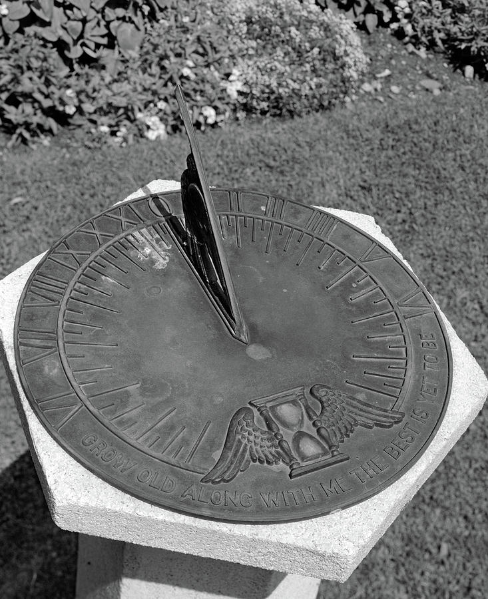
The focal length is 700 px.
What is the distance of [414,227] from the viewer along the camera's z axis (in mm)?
3986

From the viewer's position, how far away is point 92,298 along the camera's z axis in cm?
203

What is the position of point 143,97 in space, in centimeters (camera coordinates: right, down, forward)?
(-61, -122, 421)

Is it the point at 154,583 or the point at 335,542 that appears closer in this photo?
the point at 335,542

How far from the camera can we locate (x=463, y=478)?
315 centimetres

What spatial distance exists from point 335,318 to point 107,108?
9.03ft

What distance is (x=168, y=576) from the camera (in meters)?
2.12

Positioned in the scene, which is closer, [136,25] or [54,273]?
[54,273]

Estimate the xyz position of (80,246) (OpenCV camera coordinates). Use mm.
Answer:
(-515, -167, 2188)

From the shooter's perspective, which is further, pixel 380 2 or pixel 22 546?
pixel 380 2

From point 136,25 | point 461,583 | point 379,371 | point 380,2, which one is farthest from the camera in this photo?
point 380,2

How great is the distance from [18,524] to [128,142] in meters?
2.31

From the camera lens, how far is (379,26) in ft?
17.7

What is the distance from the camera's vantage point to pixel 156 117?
4.27m

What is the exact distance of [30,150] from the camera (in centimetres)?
420

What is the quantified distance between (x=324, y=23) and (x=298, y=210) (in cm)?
284

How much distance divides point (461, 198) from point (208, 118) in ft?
5.34

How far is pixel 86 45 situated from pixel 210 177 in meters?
1.23

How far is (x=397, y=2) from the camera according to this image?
5258mm

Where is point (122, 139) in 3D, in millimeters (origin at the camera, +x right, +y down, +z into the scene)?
(-746, -986, 4281)

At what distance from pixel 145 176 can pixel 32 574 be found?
7.11 feet

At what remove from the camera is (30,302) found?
79.3 inches

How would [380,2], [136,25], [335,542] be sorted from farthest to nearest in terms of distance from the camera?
[380,2] → [136,25] → [335,542]
